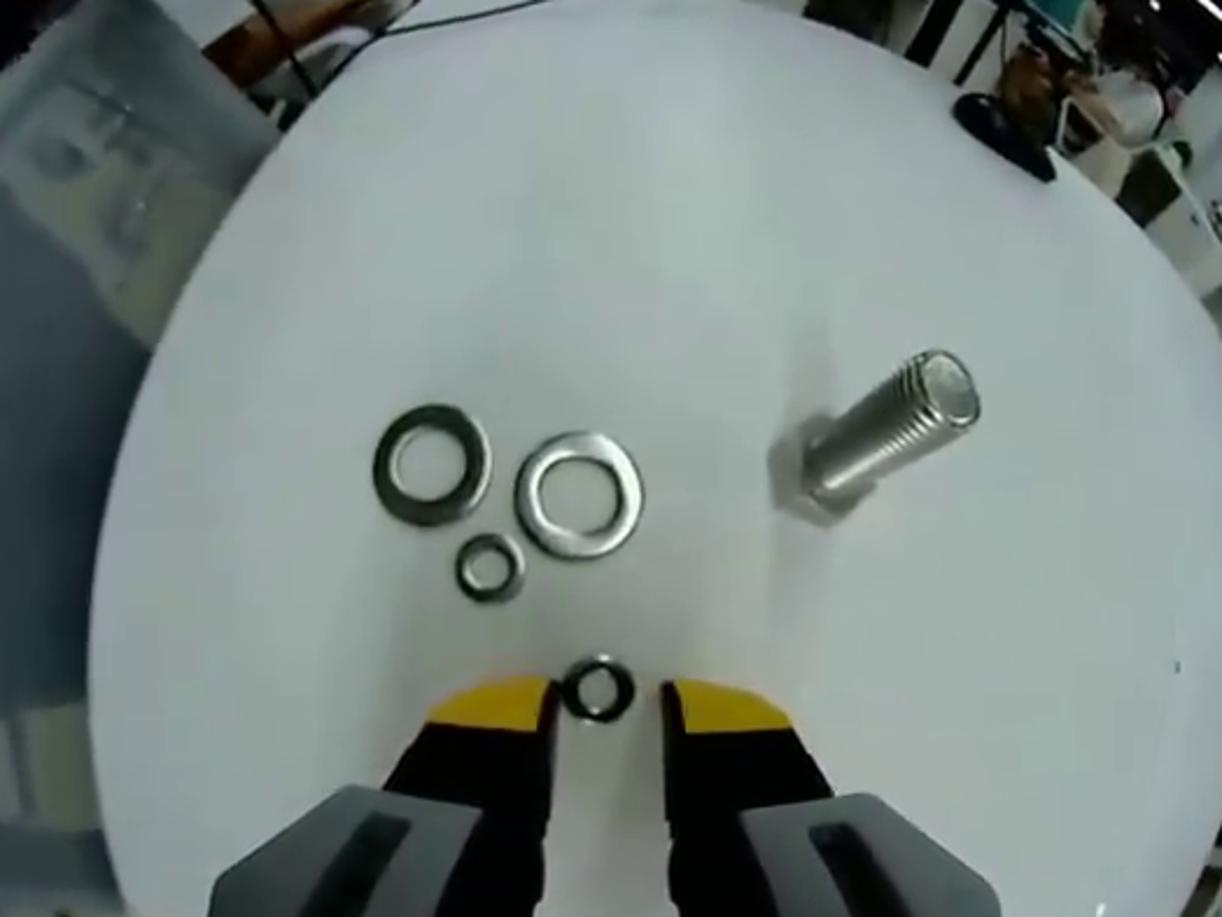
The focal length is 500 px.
Edge to edge, the small washer located at (488,542) spans 1.9 cm.
